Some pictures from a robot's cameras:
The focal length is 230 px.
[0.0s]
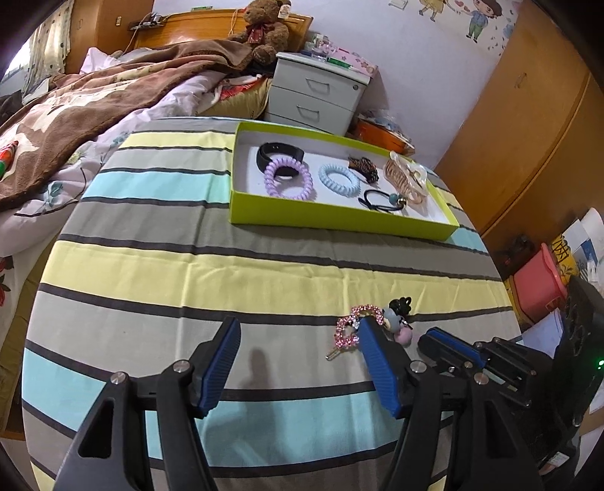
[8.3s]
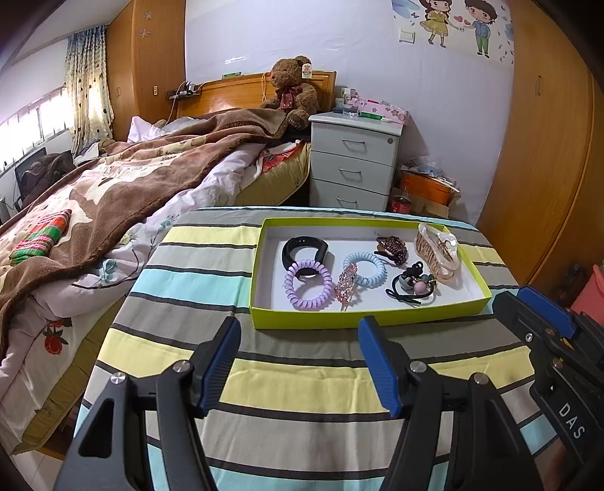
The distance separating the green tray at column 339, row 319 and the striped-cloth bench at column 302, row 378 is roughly 63 millimetres.
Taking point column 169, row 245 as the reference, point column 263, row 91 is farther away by 947 millimetres.
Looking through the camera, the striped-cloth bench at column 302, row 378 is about 182 millimetres away.
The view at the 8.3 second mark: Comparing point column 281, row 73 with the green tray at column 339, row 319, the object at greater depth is point column 281, row 73.
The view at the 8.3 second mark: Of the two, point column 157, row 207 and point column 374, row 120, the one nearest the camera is point column 157, row 207.
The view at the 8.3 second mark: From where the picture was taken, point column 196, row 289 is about 252 millimetres away.
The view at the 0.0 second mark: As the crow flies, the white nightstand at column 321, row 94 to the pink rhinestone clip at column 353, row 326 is 974 millimetres.
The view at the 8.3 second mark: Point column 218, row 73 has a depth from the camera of 1343 millimetres.
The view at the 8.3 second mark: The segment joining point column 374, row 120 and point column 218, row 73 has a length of 1387 millimetres.
